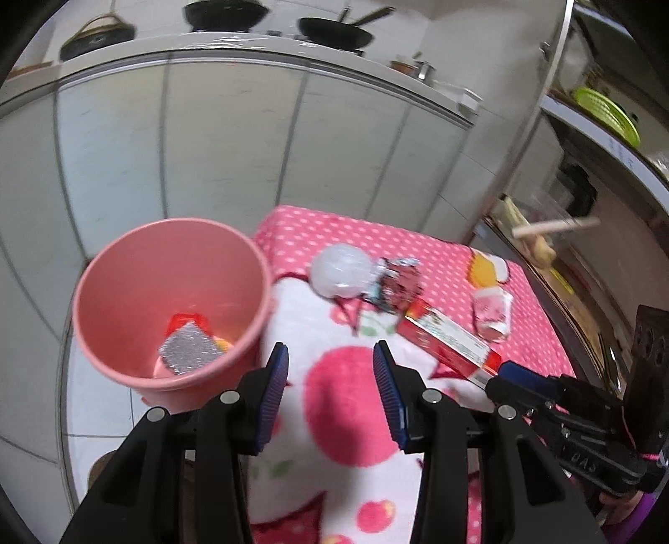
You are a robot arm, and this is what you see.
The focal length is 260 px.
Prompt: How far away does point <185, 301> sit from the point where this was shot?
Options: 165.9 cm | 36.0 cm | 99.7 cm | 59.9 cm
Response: 36.0 cm

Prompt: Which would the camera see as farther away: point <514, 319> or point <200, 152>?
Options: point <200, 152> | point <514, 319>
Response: point <200, 152>

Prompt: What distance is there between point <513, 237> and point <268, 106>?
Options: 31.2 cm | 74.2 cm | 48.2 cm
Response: 74.2 cm

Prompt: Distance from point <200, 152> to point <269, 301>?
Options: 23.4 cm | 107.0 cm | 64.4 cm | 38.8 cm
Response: 64.4 cm

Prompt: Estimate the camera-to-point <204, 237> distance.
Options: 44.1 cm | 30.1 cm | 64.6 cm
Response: 30.1 cm

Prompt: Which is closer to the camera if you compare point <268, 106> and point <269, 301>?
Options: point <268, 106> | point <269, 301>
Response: point <269, 301>

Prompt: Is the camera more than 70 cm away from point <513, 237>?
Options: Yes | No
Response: No

